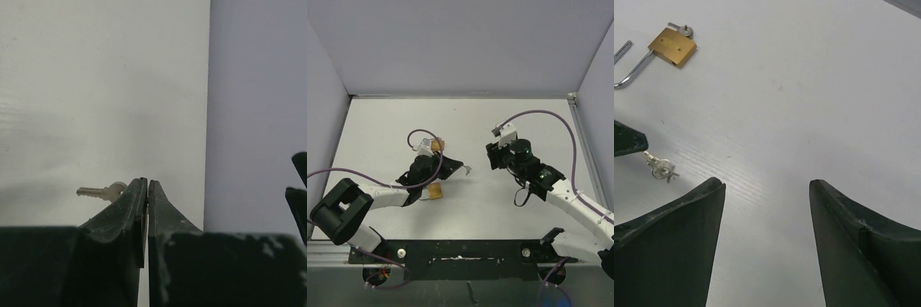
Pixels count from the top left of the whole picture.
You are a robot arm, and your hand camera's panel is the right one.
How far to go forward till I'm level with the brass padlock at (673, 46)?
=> roughly 10.9 inches
